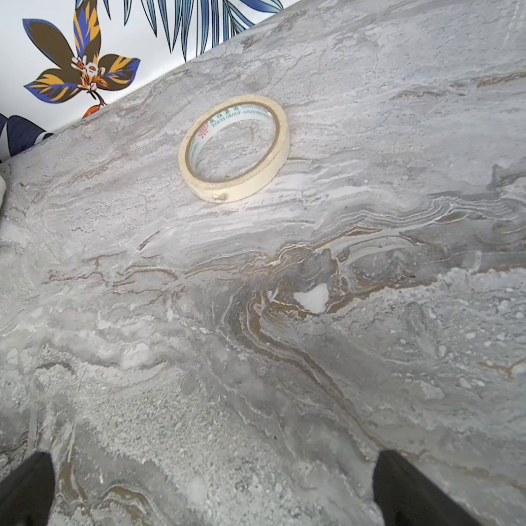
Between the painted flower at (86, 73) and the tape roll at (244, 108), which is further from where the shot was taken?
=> the painted flower
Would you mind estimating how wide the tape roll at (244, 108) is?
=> 9.5 cm
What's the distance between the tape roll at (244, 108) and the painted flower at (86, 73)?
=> 23.4 cm
